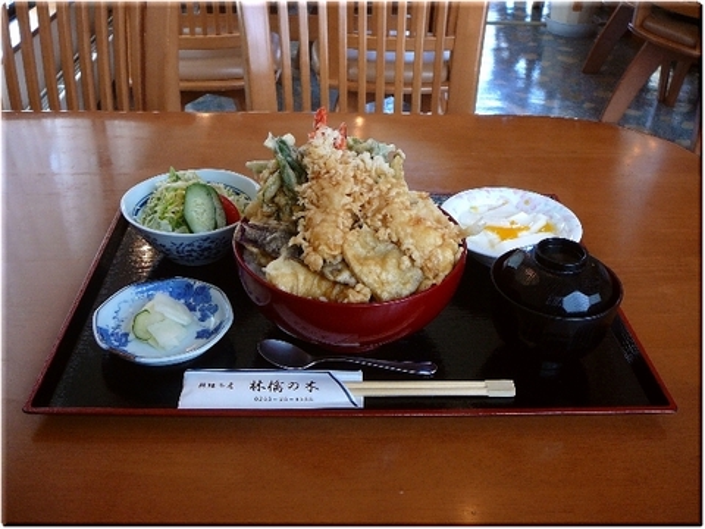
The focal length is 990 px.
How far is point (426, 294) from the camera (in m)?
0.655
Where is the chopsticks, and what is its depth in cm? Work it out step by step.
Location: (432, 388)
Edges: (345, 385), (514, 388)
Size in pixels = √((514 − 345)² + (388 − 385)²) = 169 px
Physical size ≈ 11.1 cm
Distance from the camera = focal length × physical size ÷ size in pixels = 990 × 11.1 ÷ 169 = 65.0 cm
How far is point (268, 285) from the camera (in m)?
0.658
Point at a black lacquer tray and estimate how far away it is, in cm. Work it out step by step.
Location: (434, 343)
Edges: (59, 338), (658, 378)
Size in pixels = √((658 − 59)² + (378 − 338)²) = 600 px
Physical size ≈ 41.4 cm
Distance from the camera = focal length × physical size ÷ size in pixels = 990 × 41.4 ÷ 600 = 68.3 cm
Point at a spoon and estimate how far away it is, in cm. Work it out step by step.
Location: (309, 360)
Edges: (257, 348), (435, 369)
Size in pixels = √((435 − 257)² + (369 − 348)²) = 179 px
Physical size ≈ 12.3 cm
Distance from the camera = focal length × physical size ÷ size in pixels = 990 × 12.3 ÷ 179 = 68.0 cm
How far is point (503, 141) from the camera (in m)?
0.986
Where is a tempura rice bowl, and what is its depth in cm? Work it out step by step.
Location: (348, 315)
Edges: (254, 303), (439, 312)
Size in pixels = √((439 − 254)² + (312 − 303)²) = 185 px
Physical size ≈ 12.4 cm
Distance from the camera = focal length × physical size ÷ size in pixels = 990 × 12.4 ÷ 185 = 66.4 cm
